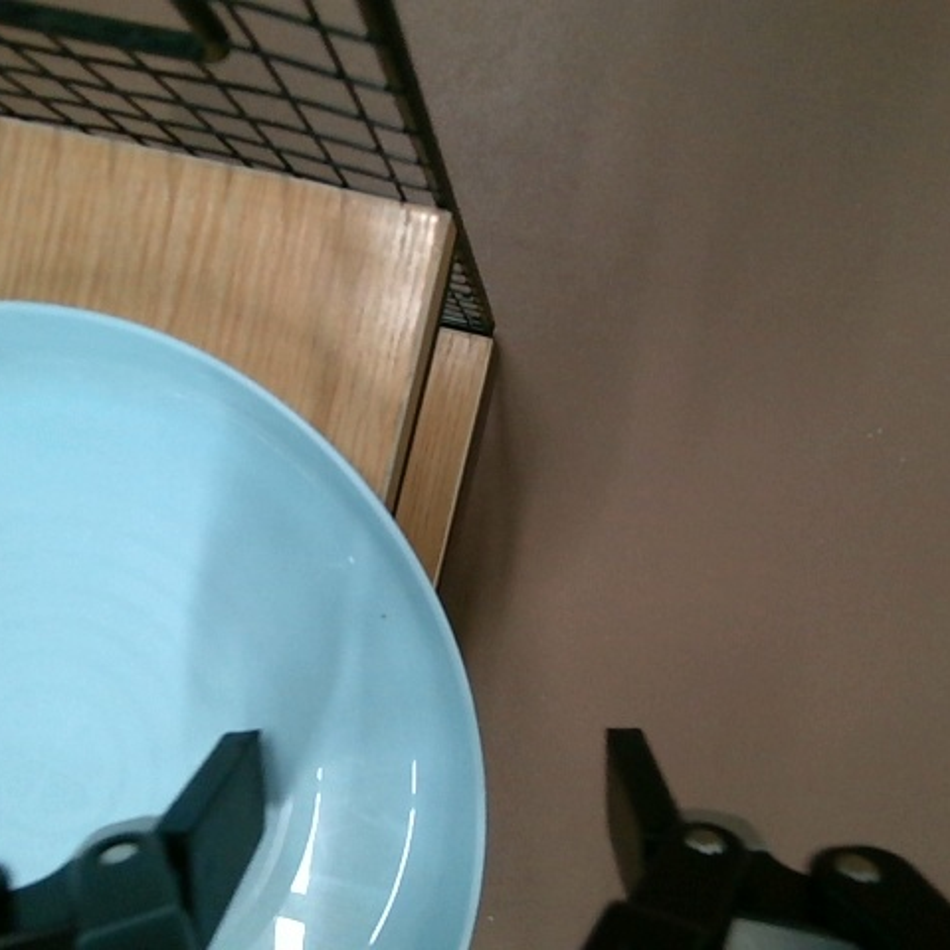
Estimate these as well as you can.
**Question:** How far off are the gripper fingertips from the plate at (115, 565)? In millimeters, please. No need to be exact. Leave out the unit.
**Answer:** 76

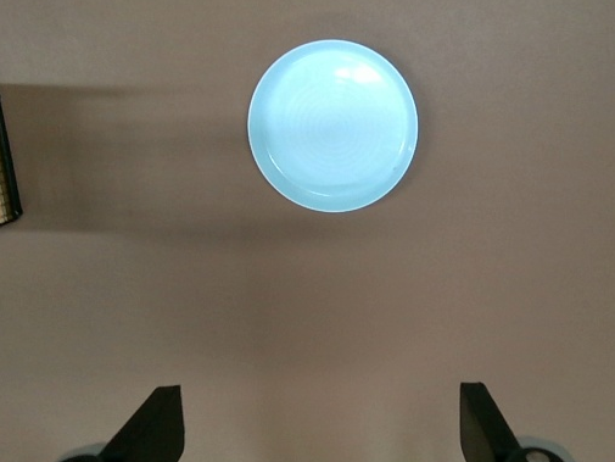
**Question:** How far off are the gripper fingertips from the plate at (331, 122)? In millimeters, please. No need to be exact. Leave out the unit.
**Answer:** 401

